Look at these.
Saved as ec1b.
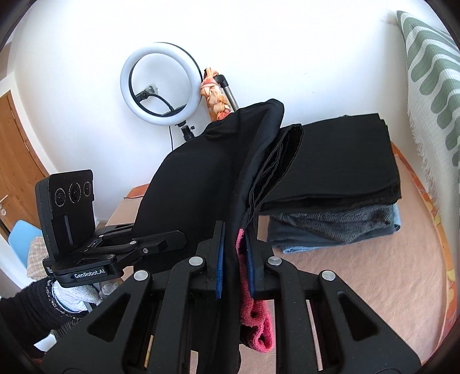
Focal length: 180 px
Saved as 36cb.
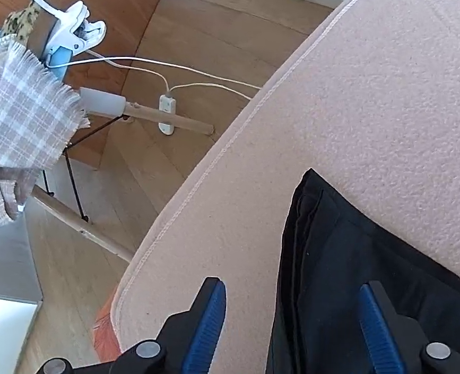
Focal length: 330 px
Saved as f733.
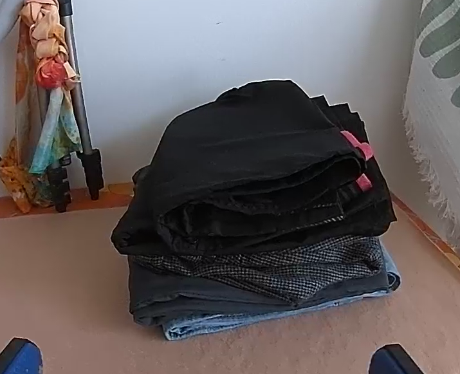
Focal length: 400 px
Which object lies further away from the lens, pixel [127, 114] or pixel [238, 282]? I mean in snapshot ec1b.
Pixel [127, 114]
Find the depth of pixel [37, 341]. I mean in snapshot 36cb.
Approx. 110.6 cm
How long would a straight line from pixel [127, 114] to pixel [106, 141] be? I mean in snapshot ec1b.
Approx. 23.1 cm
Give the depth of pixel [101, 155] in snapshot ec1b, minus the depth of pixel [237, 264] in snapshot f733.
41.3 cm
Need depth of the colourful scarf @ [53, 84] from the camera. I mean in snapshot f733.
Approx. 40.7 cm
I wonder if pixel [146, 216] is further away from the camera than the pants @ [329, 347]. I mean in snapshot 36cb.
Yes
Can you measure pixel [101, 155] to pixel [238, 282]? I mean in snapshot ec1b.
Approx. 94.9 cm
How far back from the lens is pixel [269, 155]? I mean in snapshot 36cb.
Approx. 21.4 cm
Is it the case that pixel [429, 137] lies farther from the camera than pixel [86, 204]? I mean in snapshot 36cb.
No
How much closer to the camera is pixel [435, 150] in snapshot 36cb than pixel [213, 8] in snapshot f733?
36.2 cm
